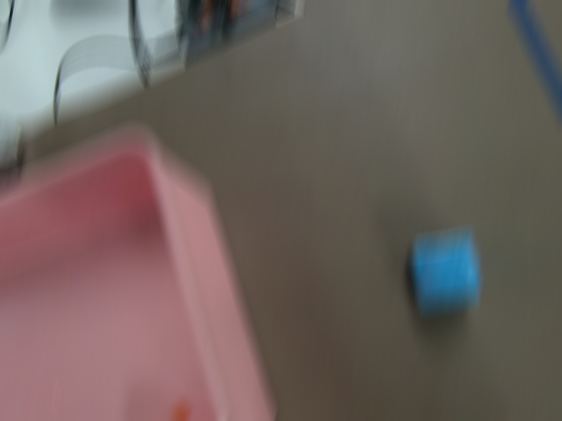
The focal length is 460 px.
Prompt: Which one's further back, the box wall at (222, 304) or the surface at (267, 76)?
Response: surface at (267, 76)

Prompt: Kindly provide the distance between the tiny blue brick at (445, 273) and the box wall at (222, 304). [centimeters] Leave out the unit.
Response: 12.2

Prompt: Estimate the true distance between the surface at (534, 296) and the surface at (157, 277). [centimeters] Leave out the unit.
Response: 24.7

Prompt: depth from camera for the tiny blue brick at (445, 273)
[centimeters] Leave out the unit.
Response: 23.7

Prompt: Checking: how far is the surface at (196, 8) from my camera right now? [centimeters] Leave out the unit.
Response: 41.9

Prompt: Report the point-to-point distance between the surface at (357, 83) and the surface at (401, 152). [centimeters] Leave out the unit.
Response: 5.7

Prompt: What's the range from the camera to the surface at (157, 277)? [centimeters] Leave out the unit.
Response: 32.6

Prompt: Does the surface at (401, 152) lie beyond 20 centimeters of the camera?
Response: Yep.

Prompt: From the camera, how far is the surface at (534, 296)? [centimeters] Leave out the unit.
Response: 27.7

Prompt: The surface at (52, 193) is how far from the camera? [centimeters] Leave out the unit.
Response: 26.0

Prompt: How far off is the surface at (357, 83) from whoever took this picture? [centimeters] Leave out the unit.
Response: 31.5

